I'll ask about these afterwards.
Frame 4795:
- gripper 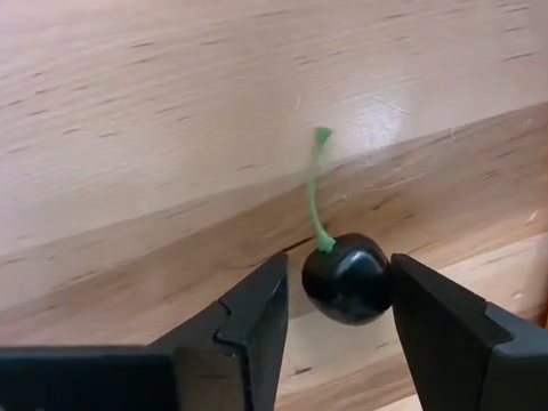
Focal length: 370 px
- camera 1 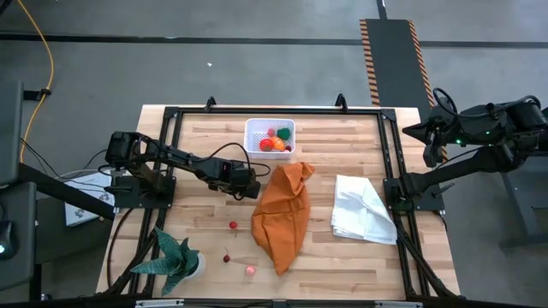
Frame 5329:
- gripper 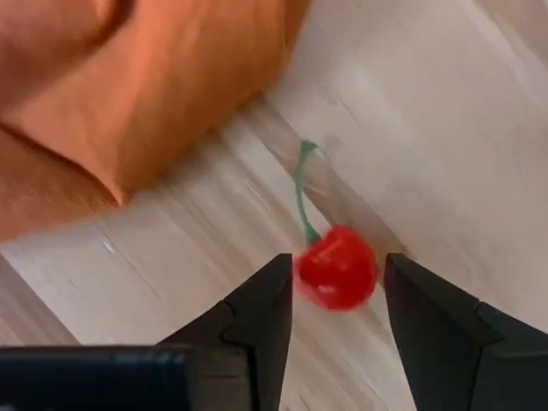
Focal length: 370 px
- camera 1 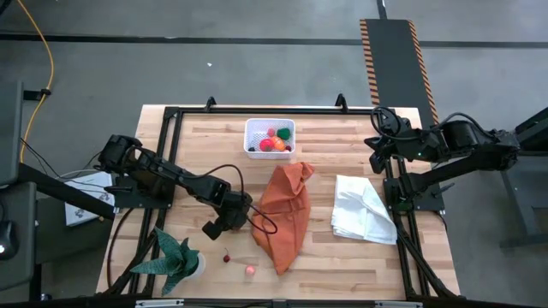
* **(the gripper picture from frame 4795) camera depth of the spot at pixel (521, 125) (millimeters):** 112
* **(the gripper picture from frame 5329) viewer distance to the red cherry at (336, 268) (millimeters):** 110
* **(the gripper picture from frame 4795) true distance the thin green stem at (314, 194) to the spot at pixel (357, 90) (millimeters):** 32
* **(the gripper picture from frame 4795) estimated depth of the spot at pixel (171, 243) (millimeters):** 108
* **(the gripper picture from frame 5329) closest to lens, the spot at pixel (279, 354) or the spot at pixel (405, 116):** spot at pixel (279, 354)
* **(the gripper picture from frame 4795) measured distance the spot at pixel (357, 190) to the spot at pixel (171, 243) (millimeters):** 56
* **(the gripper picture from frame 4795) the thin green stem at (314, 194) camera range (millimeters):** 109
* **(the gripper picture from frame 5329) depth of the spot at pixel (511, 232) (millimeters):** 130
